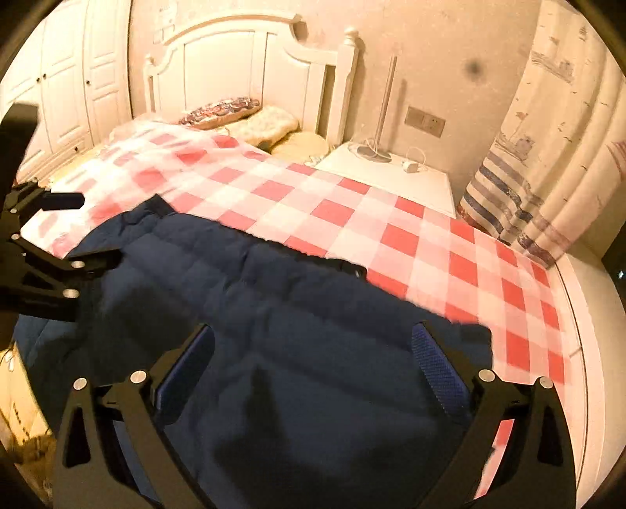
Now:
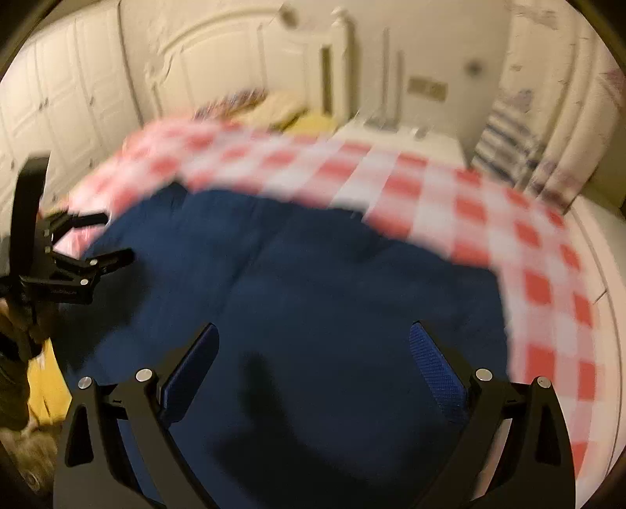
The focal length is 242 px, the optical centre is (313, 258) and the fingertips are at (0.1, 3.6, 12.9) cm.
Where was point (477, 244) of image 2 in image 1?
[468, 306]
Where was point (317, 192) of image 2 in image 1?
[313, 237]
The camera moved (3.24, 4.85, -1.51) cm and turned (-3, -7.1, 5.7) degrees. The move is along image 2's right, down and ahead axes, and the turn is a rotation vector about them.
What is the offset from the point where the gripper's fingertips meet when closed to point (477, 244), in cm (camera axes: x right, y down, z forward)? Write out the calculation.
In image 1: (468, 306)
Lens distortion: large, but it mostly cancels out here
With the camera's turn undone = (468, 306) rotated by (3, 7.1, -5.7) degrees = (517, 278)
Parallax in x = 517 - 477 = 40 px
Pixels from centre = 517 - 313 = 204 px
Depth = (focal length * move right - pixels from centre * move ahead) / parallax = (242 * 3.24 - 204 * (-1.51)) / 40 = (784.08 - (-308.04)) / 40 = 1092.12 / 40 = 27.3 cm
Right of the camera ~ 22.4 cm
Down from the camera ~ -1.9 cm
Offset = (right, down, depth) - fingertips = (22.4, -1.9, 27.3) - (0.1, 3.6, 12.9) = (22.3, -5.5, 14.4) cm
Between the fingers? no
